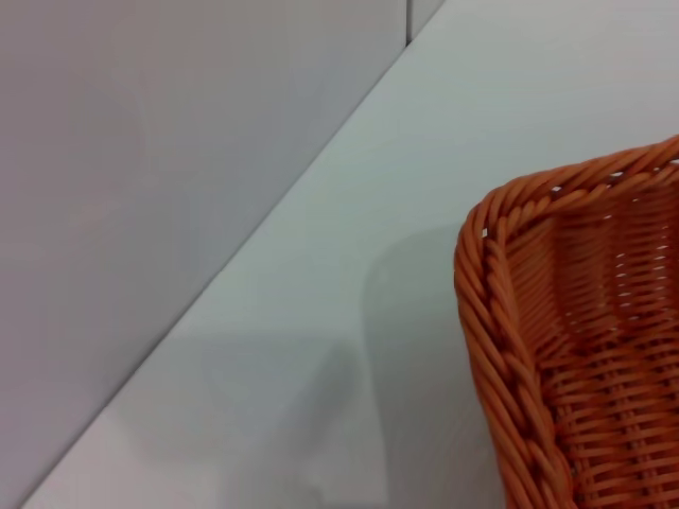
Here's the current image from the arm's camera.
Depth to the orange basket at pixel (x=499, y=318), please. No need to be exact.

0.21 m

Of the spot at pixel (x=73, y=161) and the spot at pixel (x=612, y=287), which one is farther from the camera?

the spot at pixel (x=612, y=287)

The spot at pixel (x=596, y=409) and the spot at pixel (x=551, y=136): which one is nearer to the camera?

the spot at pixel (x=596, y=409)

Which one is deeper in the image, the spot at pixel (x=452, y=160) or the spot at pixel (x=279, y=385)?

the spot at pixel (x=452, y=160)

